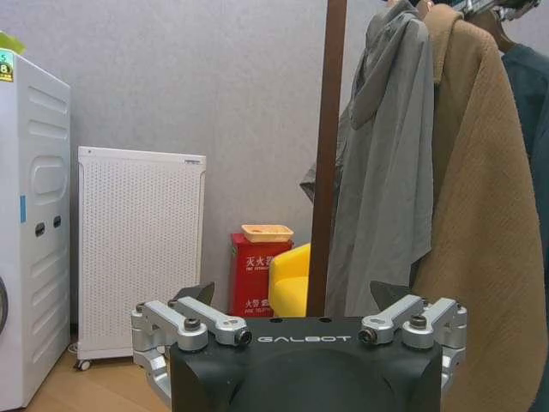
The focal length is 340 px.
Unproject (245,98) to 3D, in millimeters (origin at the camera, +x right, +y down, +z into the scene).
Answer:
(-182, -676, 2034)

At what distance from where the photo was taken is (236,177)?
6.834 feet

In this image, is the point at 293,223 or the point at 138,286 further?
the point at 293,223

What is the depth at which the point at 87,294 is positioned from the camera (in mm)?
1530

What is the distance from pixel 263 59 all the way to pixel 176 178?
3.166 ft

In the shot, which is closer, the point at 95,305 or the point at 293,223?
the point at 95,305

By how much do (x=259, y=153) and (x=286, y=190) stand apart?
0.298 meters

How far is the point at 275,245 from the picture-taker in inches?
78.70

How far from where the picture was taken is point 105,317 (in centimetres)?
157.0

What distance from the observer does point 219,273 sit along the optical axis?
212.8 cm

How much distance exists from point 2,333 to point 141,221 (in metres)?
0.641

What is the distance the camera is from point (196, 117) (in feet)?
6.439

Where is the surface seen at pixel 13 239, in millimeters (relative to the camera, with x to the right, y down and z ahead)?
(-916, 102, 1167)

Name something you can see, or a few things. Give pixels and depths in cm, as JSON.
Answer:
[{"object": "red box", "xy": [257, 275], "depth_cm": 198.9}]

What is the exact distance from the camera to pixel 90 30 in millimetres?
1743

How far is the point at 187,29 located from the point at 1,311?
1.609 m

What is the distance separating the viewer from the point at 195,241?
65.23 inches
